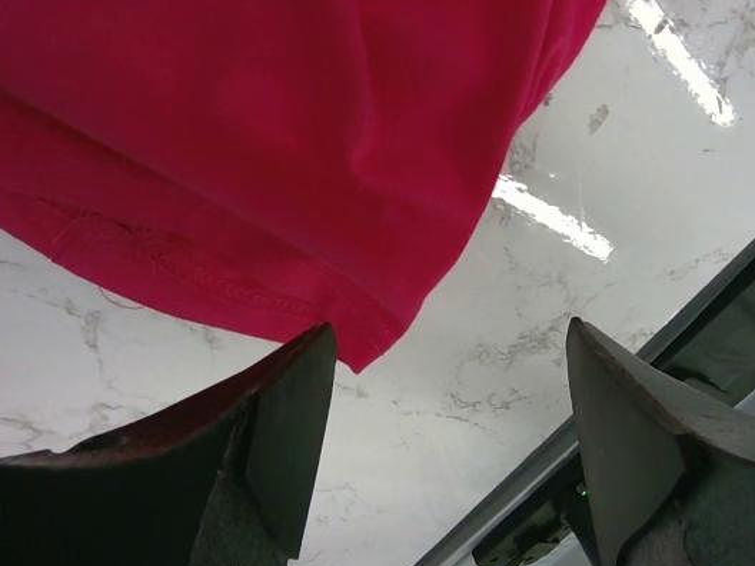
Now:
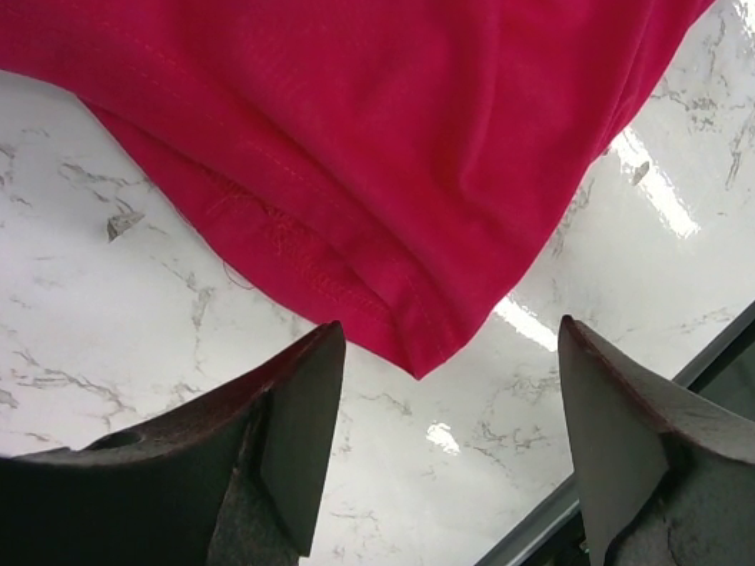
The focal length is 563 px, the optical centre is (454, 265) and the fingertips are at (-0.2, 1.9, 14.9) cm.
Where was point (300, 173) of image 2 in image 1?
[154, 186]
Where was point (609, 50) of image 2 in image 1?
out of view
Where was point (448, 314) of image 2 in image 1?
[375, 307]
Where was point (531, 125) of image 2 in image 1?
[434, 89]
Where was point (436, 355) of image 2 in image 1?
[371, 348]
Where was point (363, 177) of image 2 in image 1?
[224, 186]
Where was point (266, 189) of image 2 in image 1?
[116, 208]
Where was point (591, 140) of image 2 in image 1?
[514, 99]
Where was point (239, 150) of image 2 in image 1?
[65, 171]
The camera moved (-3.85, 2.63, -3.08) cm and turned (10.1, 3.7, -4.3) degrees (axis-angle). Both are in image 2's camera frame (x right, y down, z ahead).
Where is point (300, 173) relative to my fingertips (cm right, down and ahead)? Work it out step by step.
Same point in image 1: (154, 186)
Lens distortion: small
With the camera's turn undone = (154, 186) rotated by (-10.1, -3.7, 4.3) degrees = (113, 260)
Shift in x = 113 − 300 = -187 px
Pixels from centre = 113 − 454 = -341 px
Depth = (focal length × move right − pixels from centre × move ahead) / shift = (563 × (-3.85) − (-341) × (-3.08)) / (-187) = (-2167.55 − 1050.28) / (-187) = -3217.83 / (-187) = 17.2 cm
Right of the camera = (x − centre x) × depth / focal length = (300 − 454) × 17.2 / 563 = -4.7 cm
Down from the camera = (y − centre y) × depth / focal length = (173 − 265) × 17.2 / 563 = -2.8 cm
From the fingertips = (right, down, depth) − fingertips = (-4.7, -2.8, 17.2) − (-0.2, 1.9, 14.9) = (-4.5, -4.7, 2.3) cm
Is that point where the fingertips would close? no
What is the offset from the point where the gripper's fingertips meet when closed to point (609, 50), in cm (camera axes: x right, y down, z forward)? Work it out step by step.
Same point in image 1: out of view, so can't triangulate
Depth ≈ 17.8 cm
Right of the camera = (x − centre x) × depth / focal length = (609 − 454) × 17.8 / 563 = 4.9 cm
Down from the camera = (y − centre y) × depth / focal length = (50 − 265) × 17.8 / 563 = -6.8 cm
From the fingertips = (right, down, depth) − fingertips = (4.9, -6.8, 17.8) − (-0.2, 1.9, 14.9) = (5.1, -8.7, 2.9) cm
Is that point where the fingertips would close? no
